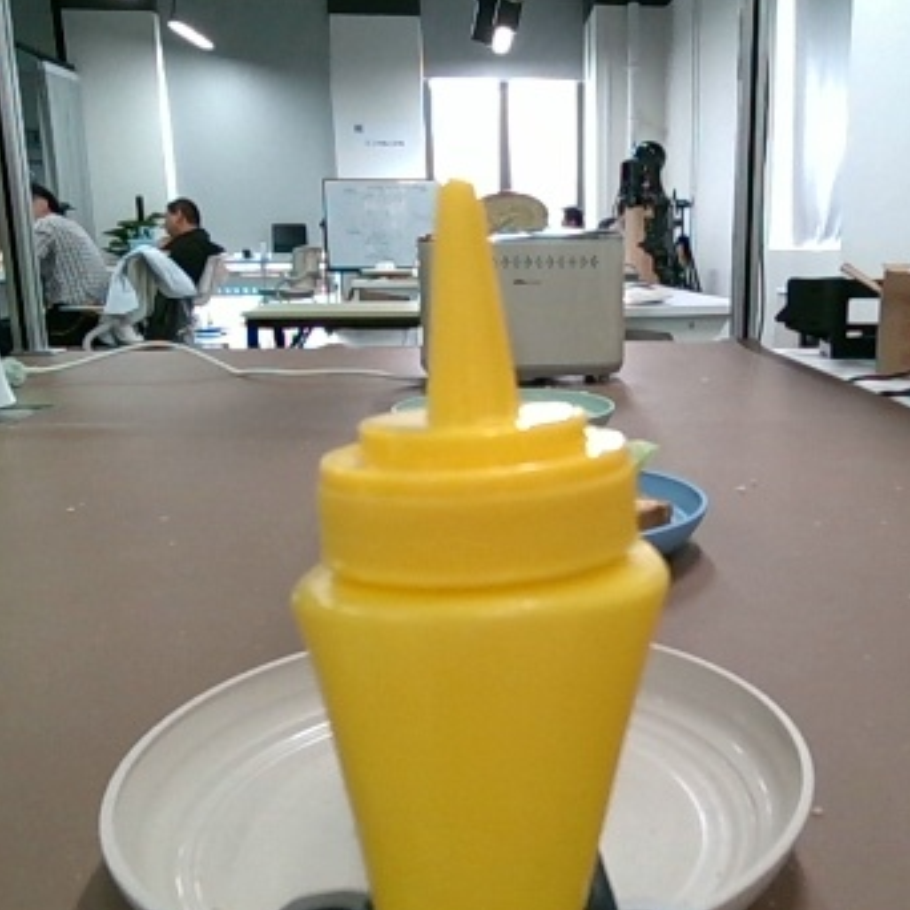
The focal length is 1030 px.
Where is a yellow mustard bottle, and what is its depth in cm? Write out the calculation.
Location: (480, 607)
Edges: (298, 621), (634, 694)
Apparent size = √((634 - 298)² + (694 - 621)²) = 344 px
Actual size ≈ 3.7 cm
Distance = focal length × actual size / apparent size = 1030 × 3.7 / 344 = 11.1 cm
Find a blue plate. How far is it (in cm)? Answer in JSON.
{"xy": [687, 496], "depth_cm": 61.5}
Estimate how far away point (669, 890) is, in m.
0.266
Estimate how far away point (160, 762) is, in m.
0.306
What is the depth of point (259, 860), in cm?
28.1
